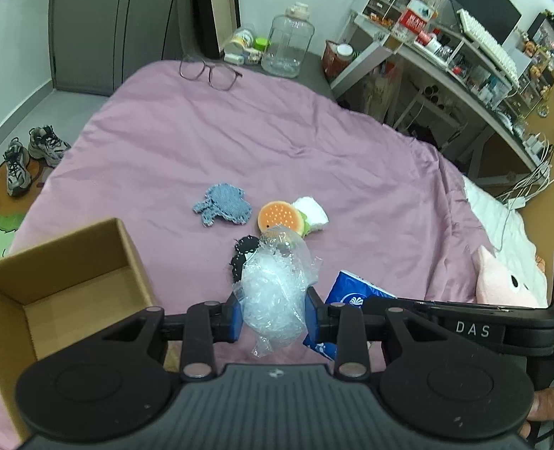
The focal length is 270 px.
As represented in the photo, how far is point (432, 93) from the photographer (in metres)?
0.78

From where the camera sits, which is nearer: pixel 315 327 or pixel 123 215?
pixel 315 327

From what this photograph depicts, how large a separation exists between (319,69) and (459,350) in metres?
0.90

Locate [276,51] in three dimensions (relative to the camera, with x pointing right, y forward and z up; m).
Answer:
(-0.002, 0.599, 0.462)

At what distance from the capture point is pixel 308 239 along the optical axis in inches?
12.88

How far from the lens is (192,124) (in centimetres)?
37.3

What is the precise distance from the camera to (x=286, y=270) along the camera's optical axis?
0.14 metres

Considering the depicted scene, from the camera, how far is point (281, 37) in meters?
0.57

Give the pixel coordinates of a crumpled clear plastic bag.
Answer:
(273, 294)

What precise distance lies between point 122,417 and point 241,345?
0.21 m

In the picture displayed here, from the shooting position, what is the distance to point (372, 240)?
1.169ft

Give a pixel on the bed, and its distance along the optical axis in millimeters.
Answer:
[313, 134], 460 millimeters

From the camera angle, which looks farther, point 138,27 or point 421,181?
point 138,27

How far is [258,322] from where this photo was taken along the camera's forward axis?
0.414 feet

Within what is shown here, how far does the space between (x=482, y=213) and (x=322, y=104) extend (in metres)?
0.55

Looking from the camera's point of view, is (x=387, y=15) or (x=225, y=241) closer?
(x=225, y=241)

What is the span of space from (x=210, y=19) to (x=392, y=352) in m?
0.75

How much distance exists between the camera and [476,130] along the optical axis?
0.99 meters

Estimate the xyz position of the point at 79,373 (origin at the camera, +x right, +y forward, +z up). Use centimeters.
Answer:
(-5.0, 4.5, -3.7)
